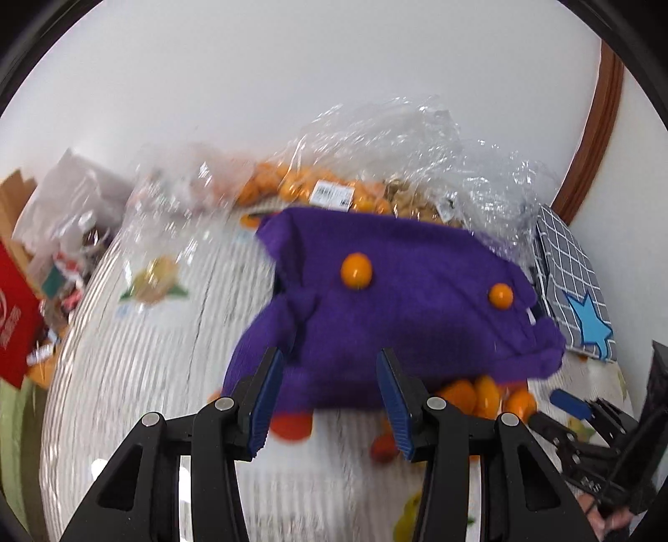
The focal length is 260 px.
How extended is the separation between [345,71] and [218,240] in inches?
12.96

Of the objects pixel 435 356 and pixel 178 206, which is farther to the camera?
pixel 178 206

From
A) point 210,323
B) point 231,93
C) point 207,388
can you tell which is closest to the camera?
point 207,388

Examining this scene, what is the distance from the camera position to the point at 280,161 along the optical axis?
1.143ft

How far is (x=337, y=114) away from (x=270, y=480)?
17.07 inches

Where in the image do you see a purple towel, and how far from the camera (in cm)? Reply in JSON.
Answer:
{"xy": [400, 292], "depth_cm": 27.4}

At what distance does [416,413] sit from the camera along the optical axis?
71mm

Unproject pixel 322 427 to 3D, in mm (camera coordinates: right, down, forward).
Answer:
(-6, 106, 177)

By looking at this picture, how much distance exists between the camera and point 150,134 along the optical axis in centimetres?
32.2

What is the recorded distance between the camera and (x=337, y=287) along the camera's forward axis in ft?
0.869

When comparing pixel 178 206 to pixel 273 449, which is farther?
pixel 178 206

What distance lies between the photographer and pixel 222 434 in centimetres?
6.2

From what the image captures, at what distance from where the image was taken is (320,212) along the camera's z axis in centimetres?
29.8

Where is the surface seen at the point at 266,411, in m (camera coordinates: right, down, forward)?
(-0.023, 0.043, 0.082)

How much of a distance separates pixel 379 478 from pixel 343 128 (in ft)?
1.401

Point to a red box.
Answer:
(16,317)

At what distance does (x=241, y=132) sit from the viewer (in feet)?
1.185

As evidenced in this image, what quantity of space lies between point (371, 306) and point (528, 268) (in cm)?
33.9

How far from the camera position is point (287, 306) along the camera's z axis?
0.207 meters
